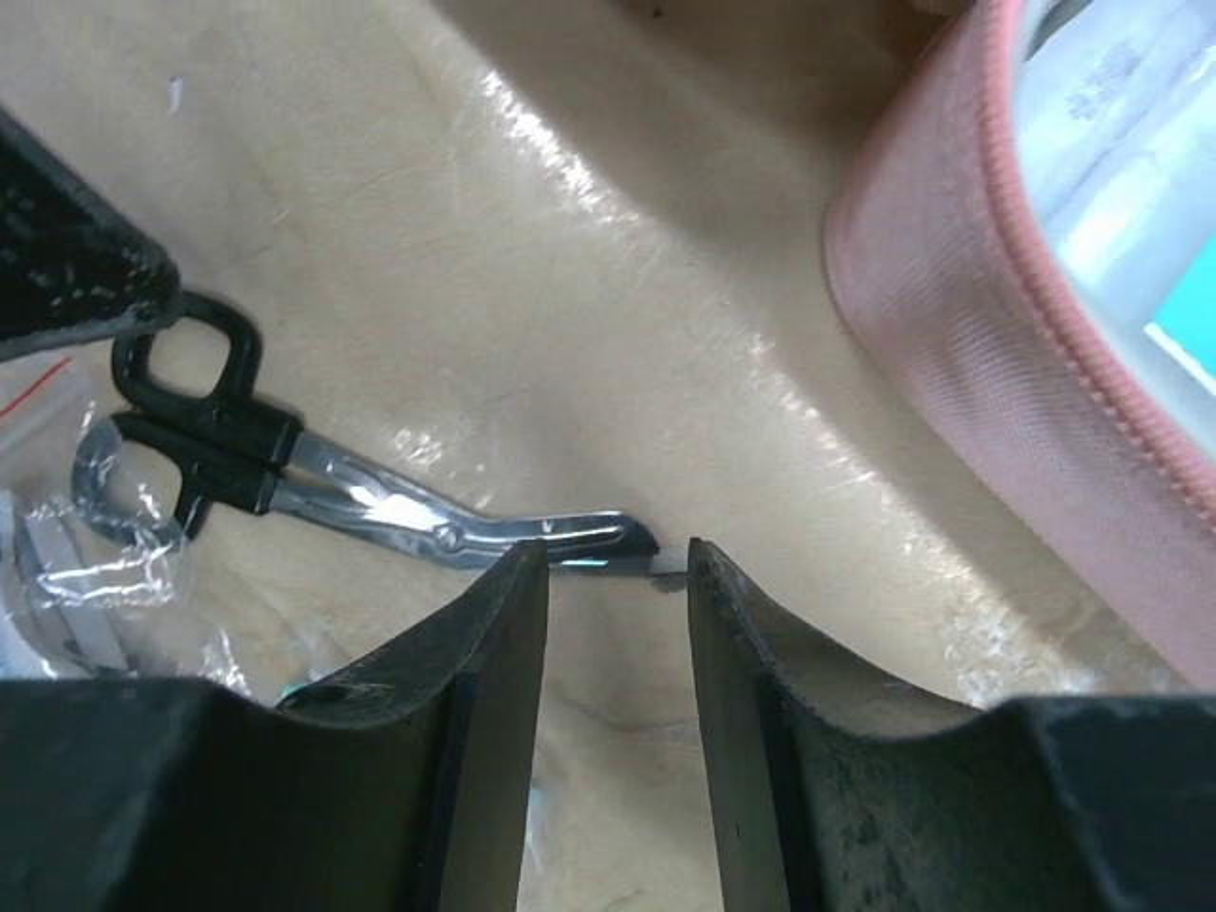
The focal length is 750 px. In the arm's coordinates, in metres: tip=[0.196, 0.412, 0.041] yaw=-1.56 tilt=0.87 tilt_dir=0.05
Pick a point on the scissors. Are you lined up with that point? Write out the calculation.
Scissors: at (242, 451)
Spot straight below the gripper: (622, 544)
Offset right in the picture ≈ -0.090 m
Offset up in the picture ≈ 0.021 m
Picture right, in the arm's axes = (cos(yaw), sin(yaw)) = (cos(-1.56), sin(-1.56)) = (0.011, -1.000)
Picture up, in the arm's axes = (-sin(yaw), cos(yaw)) = (1.000, 0.011)
Move = offset right × picture right + offset up × picture up = -0.090 × (0.011, -1.000) + 0.021 × (1.000, 0.011) = (0.020, 0.090) m
Goal = tip + move = (0.196, 0.412) + (0.020, 0.090) = (0.216, 0.502) m
Length of the move = √(0.020² + 0.090²) = 0.092 m
Lined up (within 0.02 m)? 0.092 ≥ 0.02, so no
